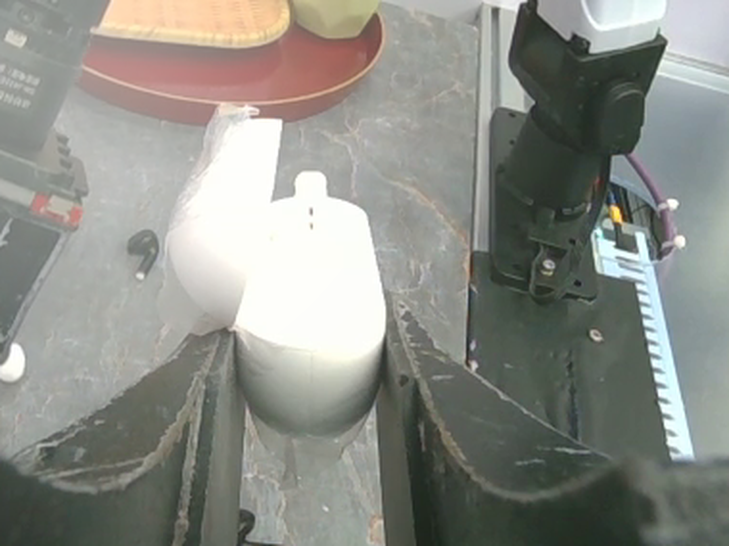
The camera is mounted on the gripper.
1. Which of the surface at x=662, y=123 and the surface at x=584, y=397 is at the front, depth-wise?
The surface at x=584, y=397
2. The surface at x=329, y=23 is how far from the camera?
62.8 centimetres
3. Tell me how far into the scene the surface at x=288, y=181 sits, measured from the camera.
50.8 centimetres
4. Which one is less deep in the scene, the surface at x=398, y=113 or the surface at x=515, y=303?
The surface at x=515, y=303
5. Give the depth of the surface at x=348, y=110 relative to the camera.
58.3 centimetres
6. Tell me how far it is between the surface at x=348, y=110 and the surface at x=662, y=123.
29.7 centimetres
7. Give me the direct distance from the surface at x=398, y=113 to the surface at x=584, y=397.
27.0 centimetres
